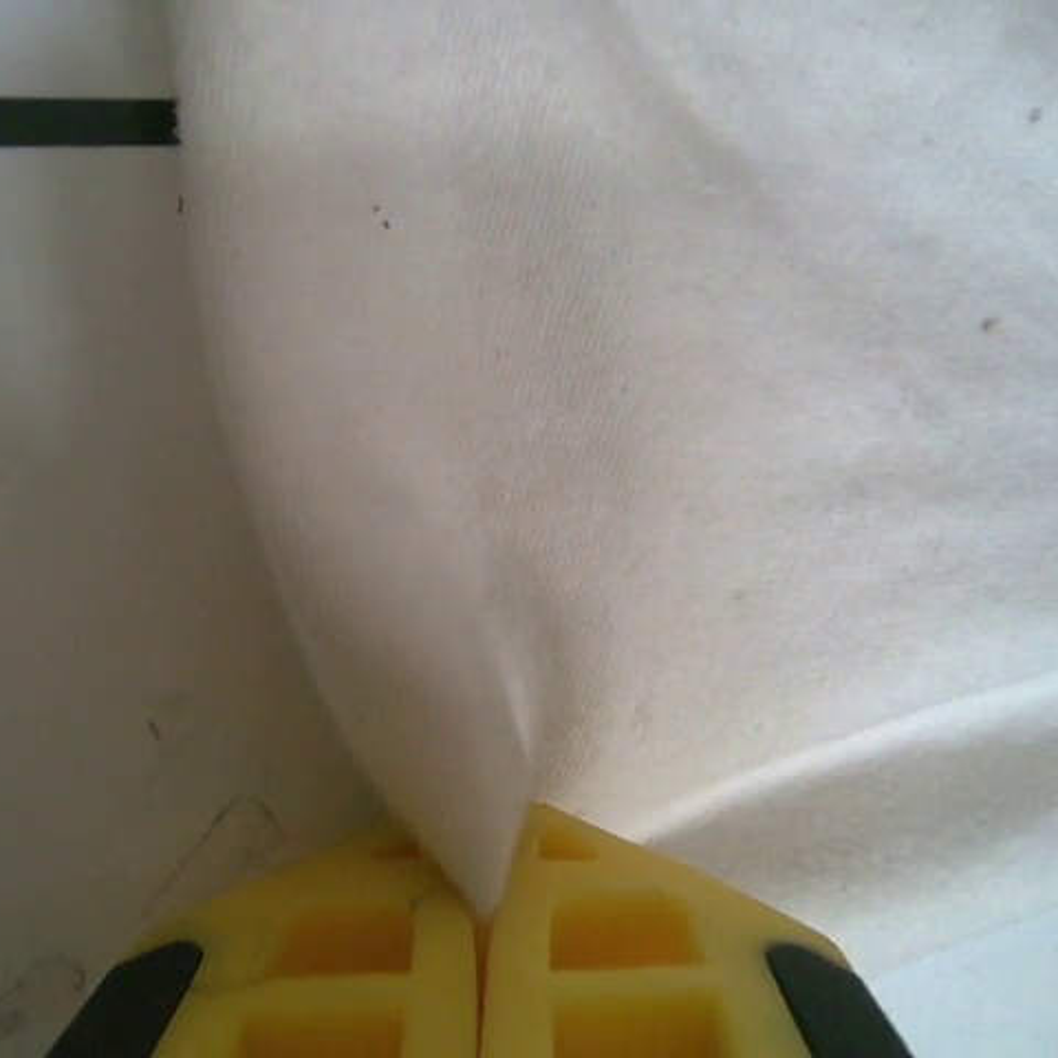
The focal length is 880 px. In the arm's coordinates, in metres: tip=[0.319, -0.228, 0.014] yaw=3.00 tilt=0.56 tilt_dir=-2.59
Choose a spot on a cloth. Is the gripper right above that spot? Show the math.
Cloth: pixel (686, 353)
Spot straight below the gripper: (450, 835)
Error right in the image ≈ 0.031 m
Error up in the image ≈ 0.055 m
Image right, in the arm's axes = (cos(yaw), sin(yaw)) = (cos(3.00), sin(3.00)) = (-0.990, 0.141)
Image up, in the arm's axes = (-sin(yaw), cos(yaw)) = (-0.141, -0.990)
Move = error right × image right + error up × image up = 0.031 × (-0.990, 0.141) + 0.055 × (-0.141, -0.990) = (-0.038, -0.050) m
Target = tip + move = (0.319, -0.228) + (-0.038, -0.050) = (0.281, -0.278) m
Distance to move = √((-0.038)² + (-0.050)²) = 0.063 m
Lined up (within 0.02 m)? 0.063 ≥ 0.02, so no
